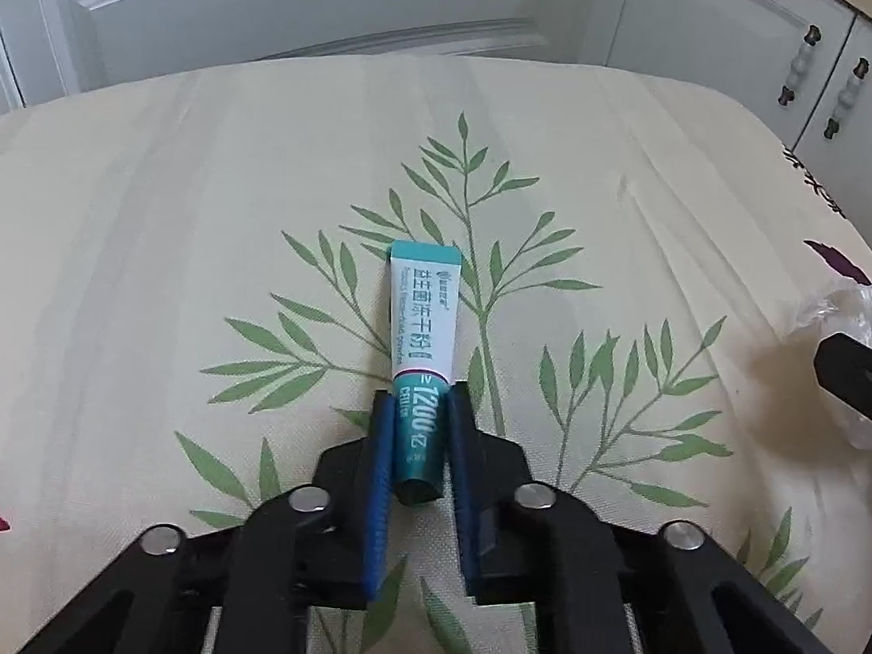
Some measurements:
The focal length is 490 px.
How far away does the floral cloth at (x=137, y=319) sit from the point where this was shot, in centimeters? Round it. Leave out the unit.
14
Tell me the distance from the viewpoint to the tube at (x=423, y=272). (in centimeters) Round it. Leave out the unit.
16
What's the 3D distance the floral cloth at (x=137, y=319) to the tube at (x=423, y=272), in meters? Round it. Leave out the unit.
0.10
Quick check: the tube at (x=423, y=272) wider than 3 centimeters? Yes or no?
no
